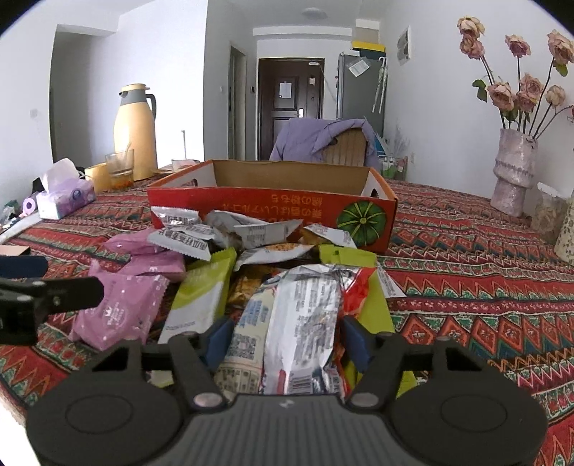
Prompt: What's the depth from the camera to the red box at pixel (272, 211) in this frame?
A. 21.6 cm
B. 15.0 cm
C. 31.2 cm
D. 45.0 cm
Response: C. 31.2 cm

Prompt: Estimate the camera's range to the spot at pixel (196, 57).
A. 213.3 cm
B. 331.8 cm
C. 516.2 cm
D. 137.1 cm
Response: A. 213.3 cm

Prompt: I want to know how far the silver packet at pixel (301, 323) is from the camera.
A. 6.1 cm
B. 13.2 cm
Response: B. 13.2 cm

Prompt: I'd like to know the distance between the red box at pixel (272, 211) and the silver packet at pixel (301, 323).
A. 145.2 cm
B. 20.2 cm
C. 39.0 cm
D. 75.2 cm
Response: B. 20.2 cm

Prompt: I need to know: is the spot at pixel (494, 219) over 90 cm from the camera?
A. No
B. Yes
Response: A. No

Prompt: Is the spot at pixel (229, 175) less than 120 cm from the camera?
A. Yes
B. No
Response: A. Yes

